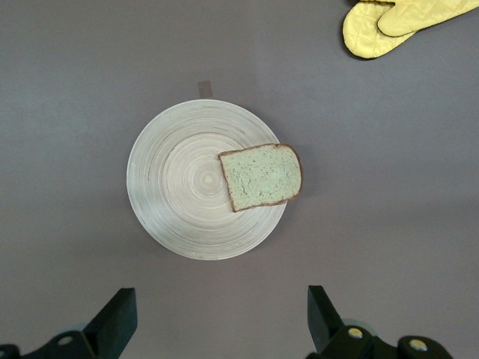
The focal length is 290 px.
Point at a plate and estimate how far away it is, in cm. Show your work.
Location: (175, 179)
Endpoints: (195, 100), (213, 259)
Size in pixels = √((213 - 195)² + (259 - 100)²) = 160 px
True size ≈ 29.8 cm
Distance from the camera = focal length · true size / size in pixels = 290 · 29.8 / 160 = 54.0 cm
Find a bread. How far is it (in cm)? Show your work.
Location: (263, 175)
Endpoints: (226, 182), (301, 168)
Size in pixels = √((301 - 226)² + (182 - 168)²) = 76 px
True size ≈ 13.9 cm
Distance from the camera = focal length · true size / size in pixels = 290 · 13.9 / 76 = 53.0 cm
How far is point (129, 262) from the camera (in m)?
0.604
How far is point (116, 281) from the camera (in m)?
0.611
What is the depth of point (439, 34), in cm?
52.1
